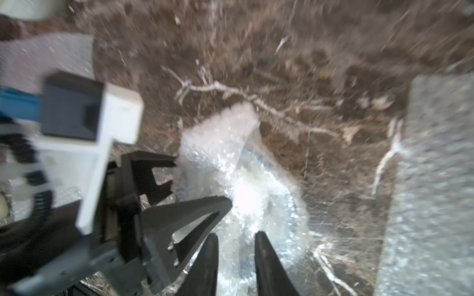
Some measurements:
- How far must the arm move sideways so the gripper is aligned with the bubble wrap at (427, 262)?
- 17.7 cm to the right
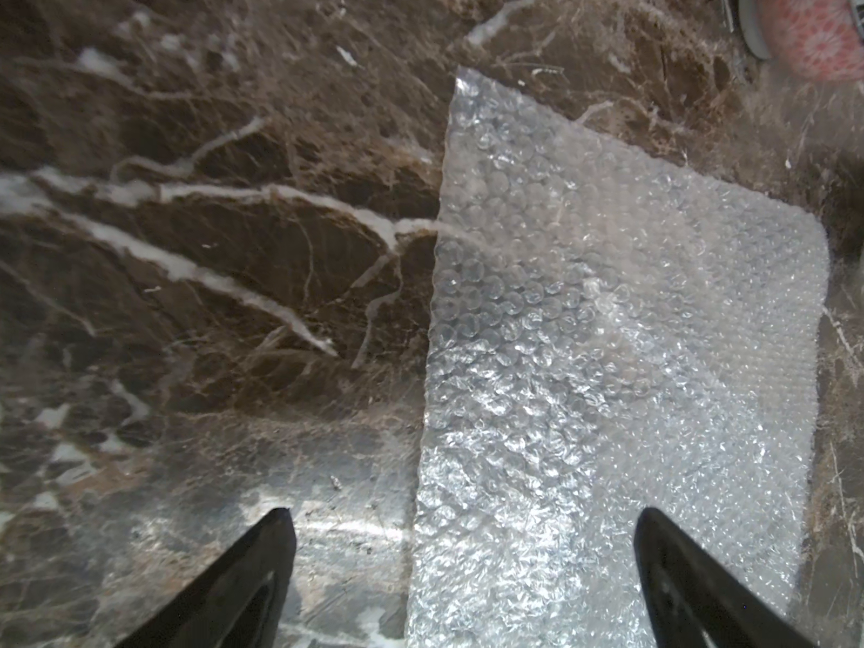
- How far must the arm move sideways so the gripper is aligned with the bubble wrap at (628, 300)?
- 8.8 cm to the right
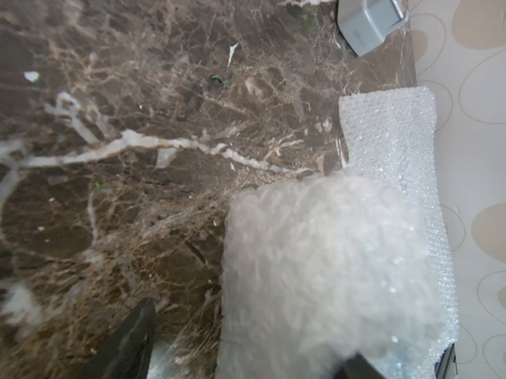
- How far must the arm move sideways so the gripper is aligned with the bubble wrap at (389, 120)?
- 20.3 cm to the right
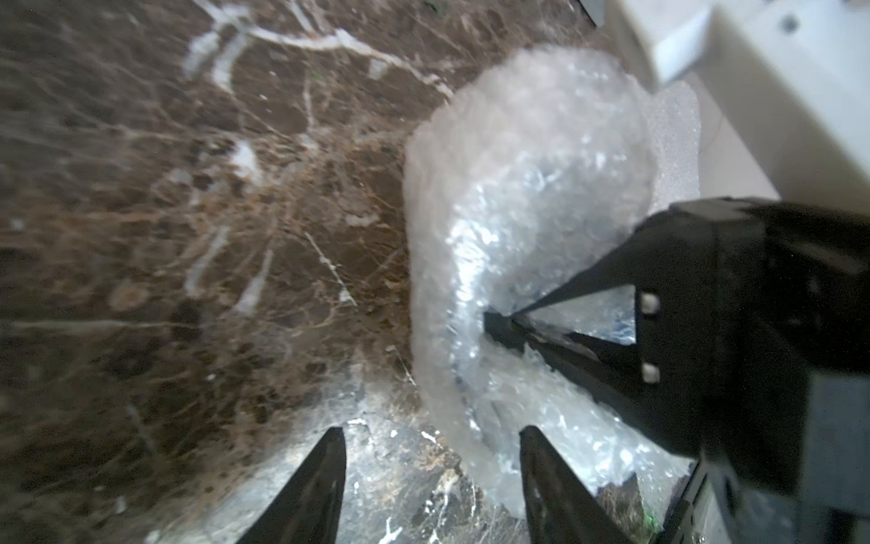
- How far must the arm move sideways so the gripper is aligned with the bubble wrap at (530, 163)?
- 2.7 cm to the right
